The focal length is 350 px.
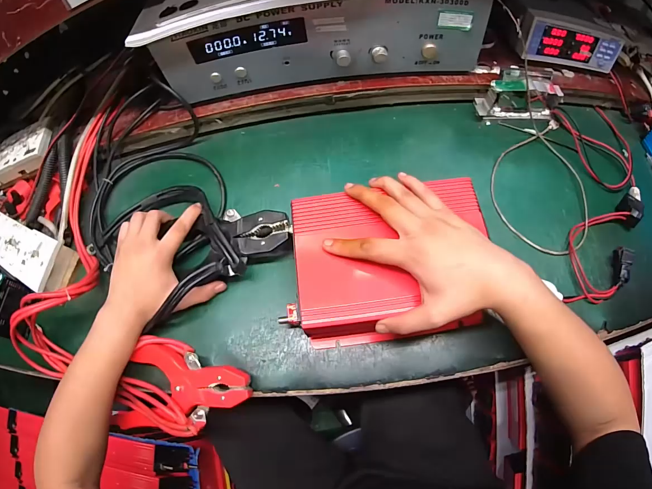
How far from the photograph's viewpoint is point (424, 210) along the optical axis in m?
0.326

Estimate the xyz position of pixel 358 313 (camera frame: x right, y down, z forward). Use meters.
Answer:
(0.030, 0.064, 0.318)

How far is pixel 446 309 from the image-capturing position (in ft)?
0.924

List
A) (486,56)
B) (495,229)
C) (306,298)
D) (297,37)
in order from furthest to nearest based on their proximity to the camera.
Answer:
1. (486,56)
2. (495,229)
3. (297,37)
4. (306,298)

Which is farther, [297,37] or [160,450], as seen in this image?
[160,450]

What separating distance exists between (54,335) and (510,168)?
2.366ft

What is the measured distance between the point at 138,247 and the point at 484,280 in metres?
0.369

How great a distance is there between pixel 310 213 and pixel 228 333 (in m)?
0.172

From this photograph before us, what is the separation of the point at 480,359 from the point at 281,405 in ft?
1.103

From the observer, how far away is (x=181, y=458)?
0.545 meters

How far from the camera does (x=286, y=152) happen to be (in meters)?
0.473

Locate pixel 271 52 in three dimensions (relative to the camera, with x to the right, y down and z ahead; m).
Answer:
(-0.066, -0.242, 0.383)

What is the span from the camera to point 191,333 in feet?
1.284

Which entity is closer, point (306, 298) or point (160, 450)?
point (306, 298)

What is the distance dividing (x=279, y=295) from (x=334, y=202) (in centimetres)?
12.8

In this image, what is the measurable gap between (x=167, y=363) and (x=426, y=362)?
0.962 feet

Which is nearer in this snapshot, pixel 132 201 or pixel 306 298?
pixel 306 298

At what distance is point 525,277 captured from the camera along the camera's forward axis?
26.7cm

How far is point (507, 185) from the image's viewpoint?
0.422 m

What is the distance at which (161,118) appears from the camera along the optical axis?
0.446 metres

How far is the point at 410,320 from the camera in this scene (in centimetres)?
29.5

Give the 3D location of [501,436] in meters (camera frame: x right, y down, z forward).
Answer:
(0.444, 0.474, 0.681)

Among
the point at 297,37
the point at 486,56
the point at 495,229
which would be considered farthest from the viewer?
the point at 486,56
